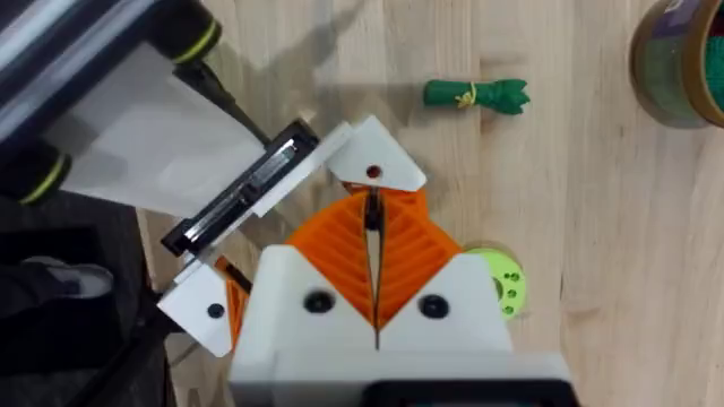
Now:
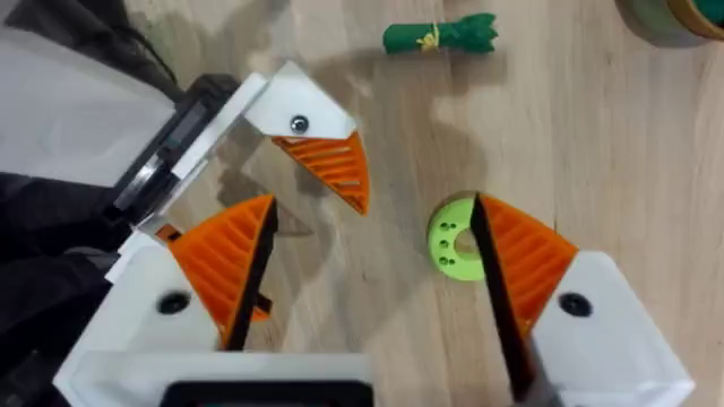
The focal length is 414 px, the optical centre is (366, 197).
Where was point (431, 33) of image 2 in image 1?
[469, 92]
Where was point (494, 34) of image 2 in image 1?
[525, 99]
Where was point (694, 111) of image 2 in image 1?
[691, 185]
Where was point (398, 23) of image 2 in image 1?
[439, 78]
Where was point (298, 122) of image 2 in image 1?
[372, 172]
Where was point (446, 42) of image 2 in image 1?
[480, 101]
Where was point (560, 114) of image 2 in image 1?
[575, 177]
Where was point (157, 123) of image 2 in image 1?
[247, 162]
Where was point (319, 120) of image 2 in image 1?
[393, 172]
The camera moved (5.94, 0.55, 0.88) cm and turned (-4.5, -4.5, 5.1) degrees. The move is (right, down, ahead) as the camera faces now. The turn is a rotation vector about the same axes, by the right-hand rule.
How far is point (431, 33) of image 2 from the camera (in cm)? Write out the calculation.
Match in image 1: (469, 92)
Lens distortion: small
With the camera's turn undone = (469, 92) rotated by (4.5, 4.5, -5.1) degrees = (495, 43)
Disparity in x = 495 − 431 = 64 px
Pixels from centre = 495 − 366 = 129 px
Depth = (focal length × move right − pixels from centre × move ahead) / disparity = (414 × 5.94 − 129 × 0.88) / 64 = (2459.16 − 113.52) / 64 = 2345.64 / 64 = 36.7 cm
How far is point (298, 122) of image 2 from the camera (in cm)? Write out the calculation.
Match in image 1: (372, 172)
Lens distortion: small
With the camera's turn undone = (372, 172) rotated by (4.5, 4.5, -5.1) degrees = (401, 137)
Disparity in x = 401 − 298 = 103 px
Pixels from centre = 401 − 366 = 35 px
Depth = (focal length × move right − pixels from centre × move ahead) / disparity = (414 × 5.94 − 35 × 0.88) / 103 = (2459.16 − 30.8) / 103 = 2428.36 / 103 = 23.6 cm
